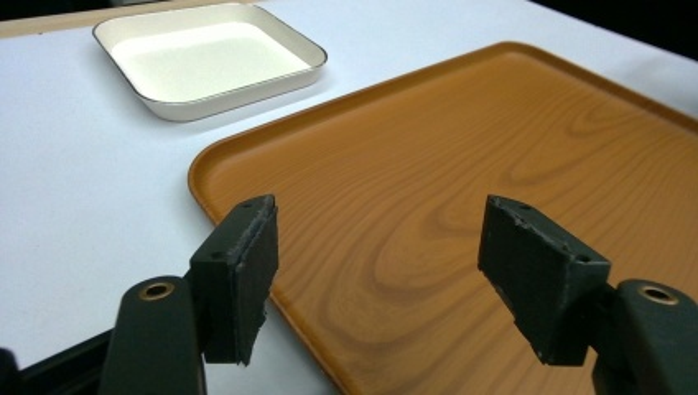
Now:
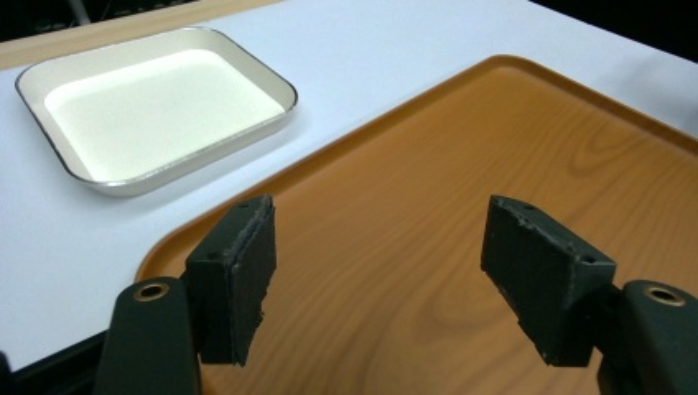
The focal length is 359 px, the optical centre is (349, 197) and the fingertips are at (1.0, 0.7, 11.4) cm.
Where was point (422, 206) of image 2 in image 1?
[430, 147]
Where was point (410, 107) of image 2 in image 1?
[422, 75]
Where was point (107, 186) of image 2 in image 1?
[165, 106]
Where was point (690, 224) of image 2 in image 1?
[677, 179]
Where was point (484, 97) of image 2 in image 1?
[492, 73]
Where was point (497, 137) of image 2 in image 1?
[503, 103]
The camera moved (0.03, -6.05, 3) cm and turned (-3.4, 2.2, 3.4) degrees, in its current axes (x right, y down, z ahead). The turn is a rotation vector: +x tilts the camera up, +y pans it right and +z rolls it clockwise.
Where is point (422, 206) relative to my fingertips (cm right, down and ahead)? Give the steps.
In image 1: (430, 147)
Lens distortion: small
Corrected for the turn = (430, 147) rotated by (3.4, -2.2, -3.4) degrees = (413, 121)
Parallax in y = 121 - 206 = -85 px
Pixels from centre = 121 - 197 = -76 px
Depth = (focal length * move down - pixels from centre * move ahead) / parallax = (359 * (-6.05) - (-76) * 3) / (-85) = (-2171.95 - (-228)) / (-85) = -1943.95 / (-85) = 22.9 cm
Right of the camera = (x - centre x) * depth / focal length = (422 - 349) * 22.9 / 359 = 4.7 cm
Down from the camera = (y - centre y) * depth / focal length = (206 - 197) * 22.9 / 359 = 0.6 cm
From the fingertips = (right, down, depth) - fingertips = (4.7, 0.6, 22.9) - (1.0, 0.7, 11.4) = (3.7, -0.1, 11.5) cm
Would the fingertips close on that exact spot? no
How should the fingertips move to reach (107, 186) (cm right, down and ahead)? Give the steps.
In image 1: (165, 106)
Lens distortion: small
Corrected for the turn = (165, 106) rotated by (3.4, -2.2, -3.4) degrees = (138, 93)
Parallax in y = 93 - 186 = -93 px
Pixels from centre = 93 - 197 = -104 px
Depth = (focal length * move down - pixels from centre * move ahead) / parallax = (359 * (-6.05) - (-104) * 3) / (-93) = (-2171.95 - (-312)) / (-93) = -1859.95 / (-93) = 20.0 cm
Right of the camera = (x - centre x) * depth / focal length = (107 - 349) * 20.0 / 359 = -13.5 cm
Down from the camera = (y - centre y) * depth / focal length = (186 - 197) * 20.0 / 359 = -0.6 cm
From the fingertips = (right, down, depth) - fingertips = (-13.5, -0.6, 20.0) - (1.0, 0.7, 11.4) = (-14.5, -1.3, 8.6) cm
Would the fingertips close on that exact spot? no
